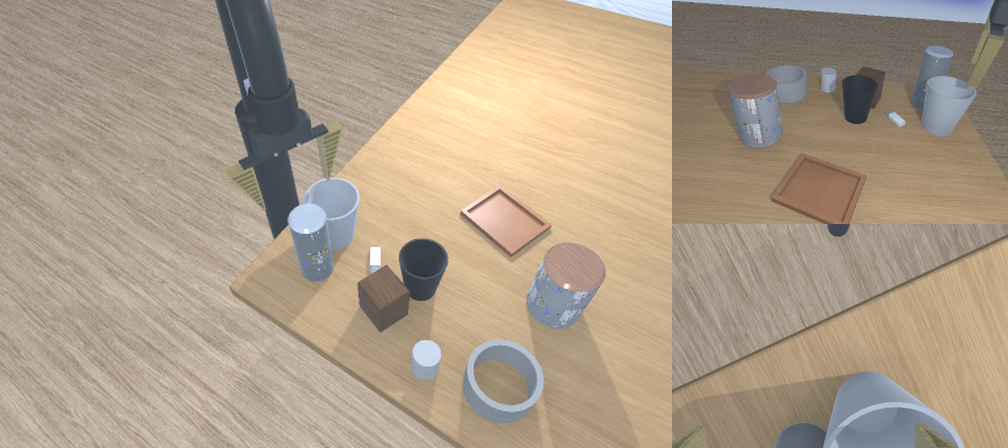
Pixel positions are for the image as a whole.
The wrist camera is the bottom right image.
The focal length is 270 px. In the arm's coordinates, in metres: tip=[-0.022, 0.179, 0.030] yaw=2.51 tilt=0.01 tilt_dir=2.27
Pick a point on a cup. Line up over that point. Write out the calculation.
Cup: at (876, 434)
Spot straight below the gripper: (817, 371)
Offset right in the picture ≈ 0.051 m
Offset up in the picture ≈ -0.056 m
Picture right, in the arm's axes = (cos(yaw), sin(yaw)) = (cos(2.51), sin(2.51)) = (-0.807, 0.590)
Picture up, in the arm's axes = (-sin(yaw), cos(yaw)) = (-0.590, -0.807)
Move = offset right · picture right + offset up · picture up = 0.051 · (-0.807, 0.590) + (-0.056) · (-0.590, -0.807) = (-0.008, 0.075) m
Target = tip + move = (-0.022, 0.179) + (-0.008, 0.075) = (-0.030, 0.254) m
Distance to move = √((-0.008)² + 0.075²) = 0.075 m
Lined up before the move (within 0.02 m)? 0.075 ≥ 0.02, so no
